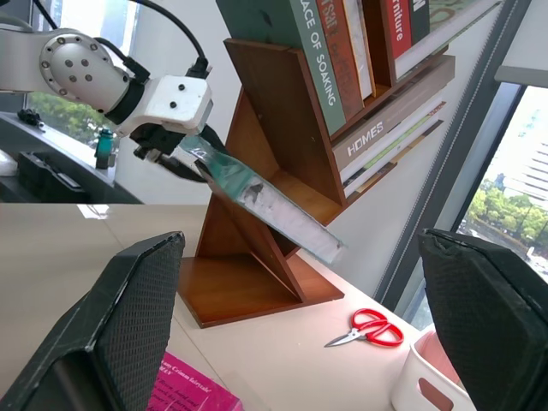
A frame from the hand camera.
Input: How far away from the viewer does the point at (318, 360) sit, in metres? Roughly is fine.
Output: Roughly 0.44 m.
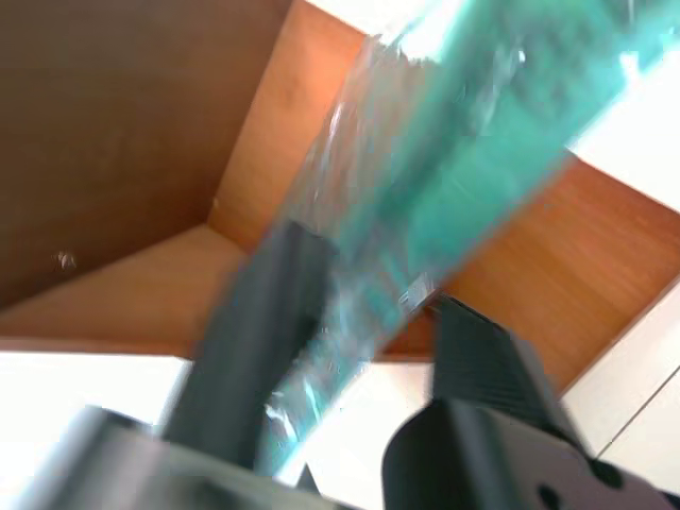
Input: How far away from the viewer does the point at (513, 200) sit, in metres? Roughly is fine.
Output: Roughly 0.07 m.
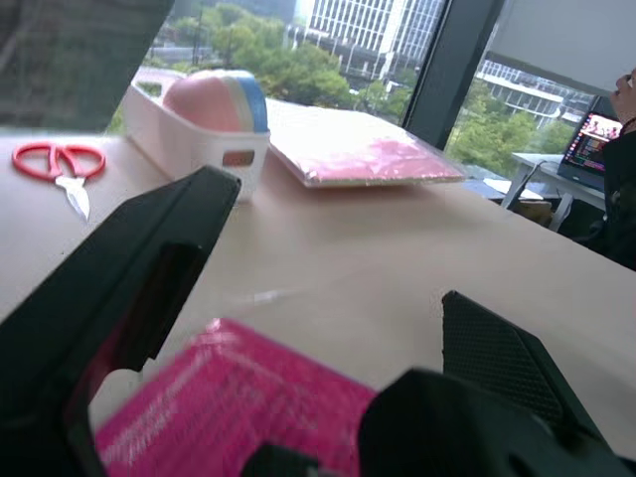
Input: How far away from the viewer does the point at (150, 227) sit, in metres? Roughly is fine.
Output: Roughly 0.07 m.
